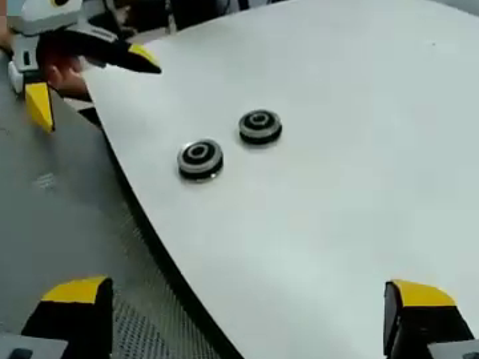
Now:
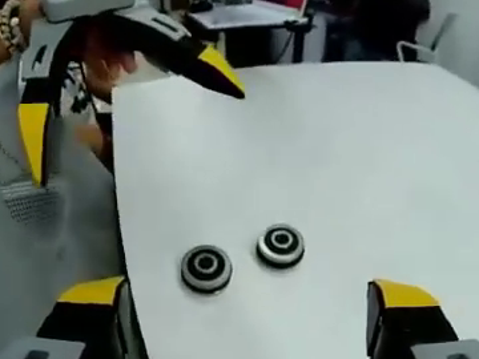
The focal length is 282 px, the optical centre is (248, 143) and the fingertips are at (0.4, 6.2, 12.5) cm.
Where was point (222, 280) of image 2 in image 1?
[215, 161]
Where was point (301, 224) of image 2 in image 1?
[274, 111]
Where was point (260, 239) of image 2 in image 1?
[240, 124]
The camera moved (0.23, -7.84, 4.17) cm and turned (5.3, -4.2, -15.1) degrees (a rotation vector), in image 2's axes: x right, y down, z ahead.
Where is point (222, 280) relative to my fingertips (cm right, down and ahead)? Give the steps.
Same point in image 1: (215, 161)
Lens distortion: too large to triangulate
Depth ≈ 20.7 cm
Right of the camera ≈ -2.1 cm
Down from the camera ≈ 11.0 cm
Offset = (right, down, depth) - fingertips = (-2.1, 11.0, 20.7) - (0.4, 6.2, 12.5) = (-2.5, 4.8, 8.2) cm
Between the fingers? no
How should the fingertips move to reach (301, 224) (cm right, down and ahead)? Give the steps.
Same point in image 1: (274, 111)
Lens distortion: small
Corrected for the turn = (274, 111) rotated by (-5.3, 4.2, 15.1) degrees = (299, 147)
Parallax in y = 147 - 224 = -77 px
Pixels from centre = 147 - 143 = 4 px
Depth = (focal length · move down - pixels from centre · move ahead) / parallax = (282 · (-7.84) - 4 · 4.17) / (-77) = (-2210.88 - 16.68) / (-77) = -2227.56 / (-77) = 28.9 cm
Right of the camera ≈ 5.7 cm
Down from the camera ≈ 8.6 cm
Offset = (right, down, depth) - fingertips = (5.7, 8.6, 28.9) - (0.4, 6.2, 12.5) = (5.3, 2.4, 16.4) cm
Between the fingers? no
